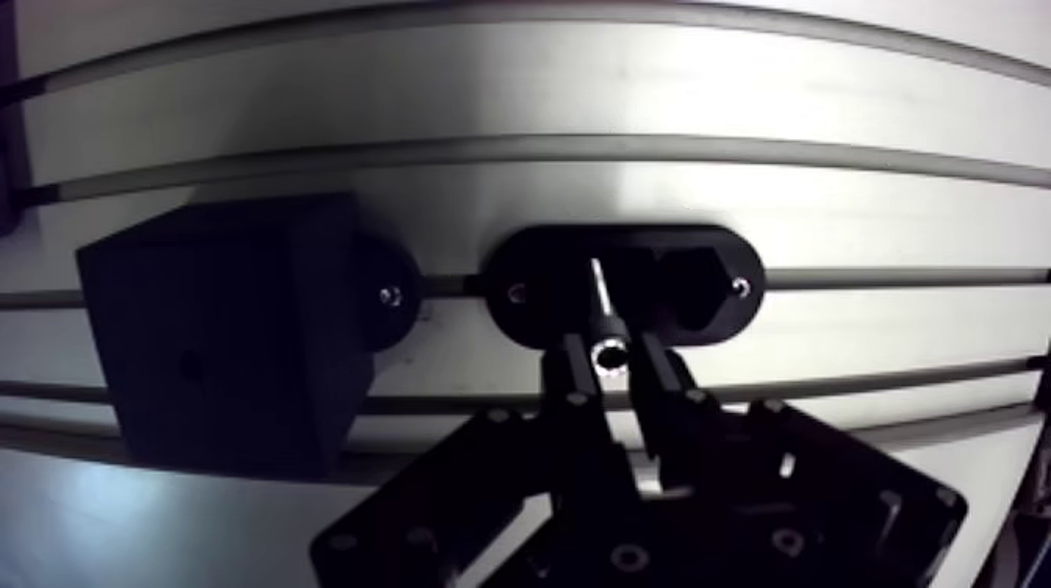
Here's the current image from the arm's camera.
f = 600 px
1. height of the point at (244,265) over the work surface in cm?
6.8
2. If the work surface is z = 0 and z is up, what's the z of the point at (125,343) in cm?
6.9
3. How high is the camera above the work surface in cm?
21.1
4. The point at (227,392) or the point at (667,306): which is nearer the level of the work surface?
point at (667,306)
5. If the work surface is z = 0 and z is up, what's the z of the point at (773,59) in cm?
0.0
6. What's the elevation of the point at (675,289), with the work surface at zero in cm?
2.9
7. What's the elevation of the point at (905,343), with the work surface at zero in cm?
0.0
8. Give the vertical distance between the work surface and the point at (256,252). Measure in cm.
6.7
